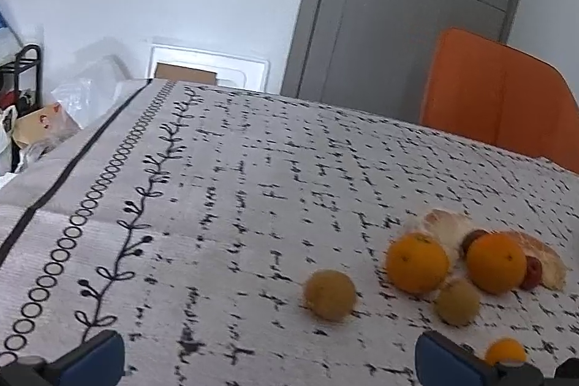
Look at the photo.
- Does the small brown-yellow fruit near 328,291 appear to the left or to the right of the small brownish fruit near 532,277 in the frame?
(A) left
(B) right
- A
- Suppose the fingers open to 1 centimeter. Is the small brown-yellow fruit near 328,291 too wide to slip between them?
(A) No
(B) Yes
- B
